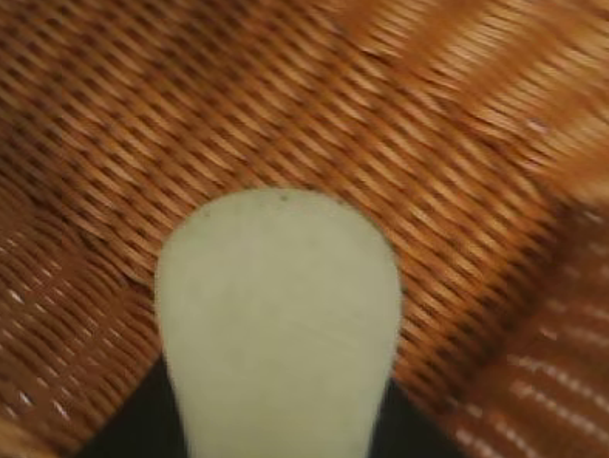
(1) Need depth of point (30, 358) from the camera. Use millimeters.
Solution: 202 mm
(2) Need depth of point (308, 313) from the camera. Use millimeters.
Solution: 80 mm
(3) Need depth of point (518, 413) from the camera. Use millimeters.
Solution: 234 mm
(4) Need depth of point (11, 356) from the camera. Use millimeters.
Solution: 198 mm
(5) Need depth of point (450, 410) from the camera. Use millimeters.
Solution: 251 mm
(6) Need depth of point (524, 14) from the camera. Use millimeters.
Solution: 206 mm
